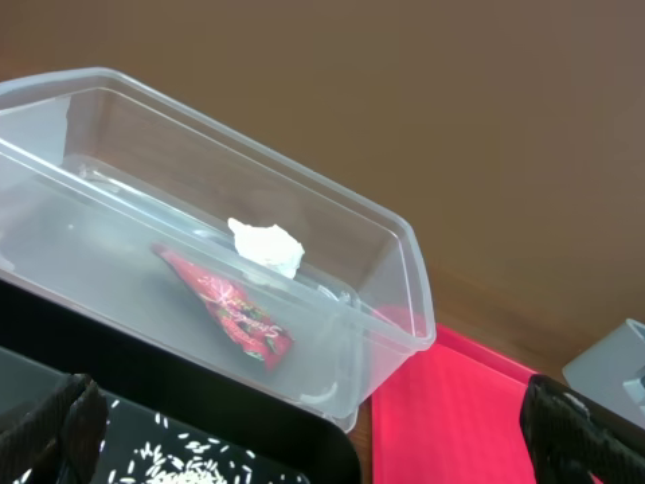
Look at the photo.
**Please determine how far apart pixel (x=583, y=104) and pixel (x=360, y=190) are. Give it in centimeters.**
30.1 centimeters

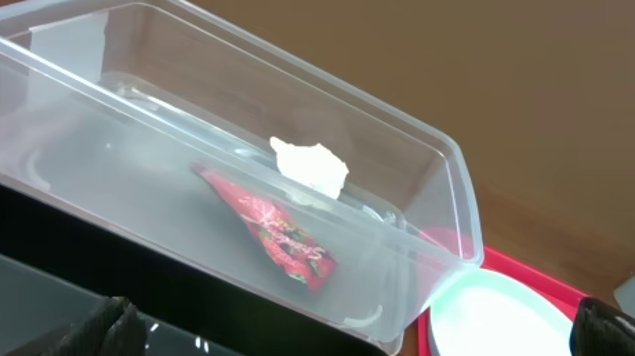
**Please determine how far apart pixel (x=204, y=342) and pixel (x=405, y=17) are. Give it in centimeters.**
44.3 centimeters

